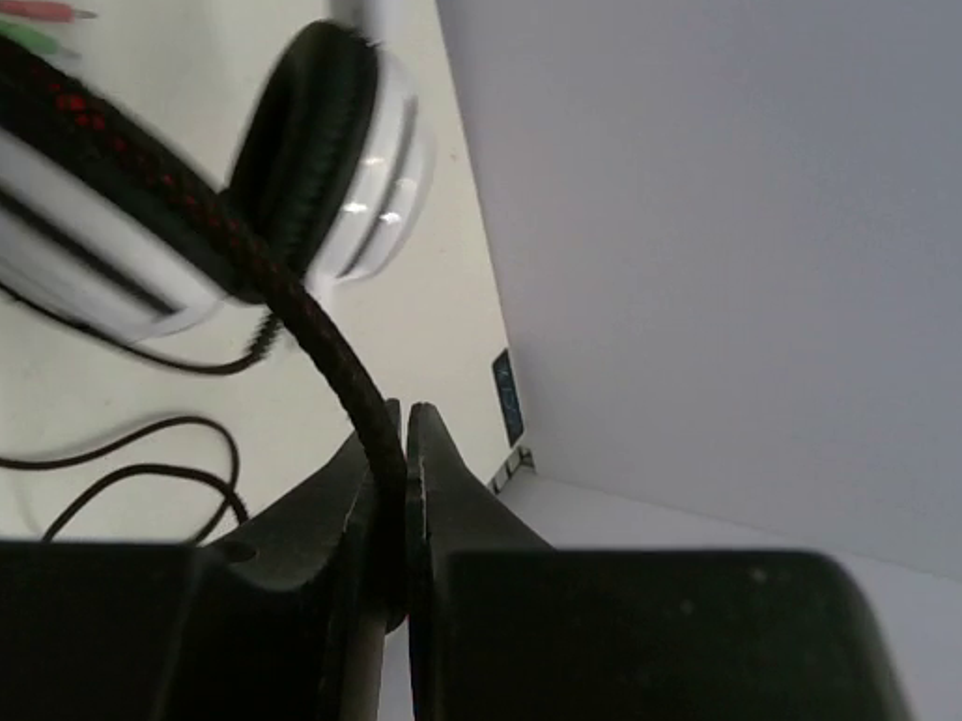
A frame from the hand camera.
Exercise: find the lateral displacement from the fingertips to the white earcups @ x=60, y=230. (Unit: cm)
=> Just about 7.6cm left.
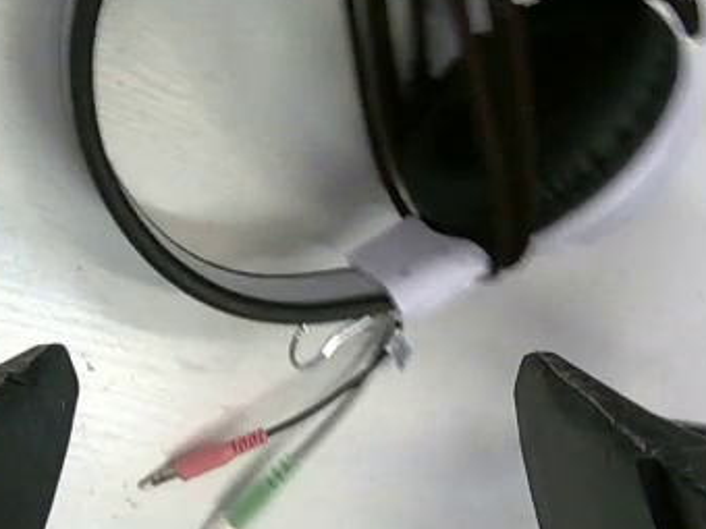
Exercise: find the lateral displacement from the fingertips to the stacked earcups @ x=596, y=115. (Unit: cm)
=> Just about 8.4cm right.
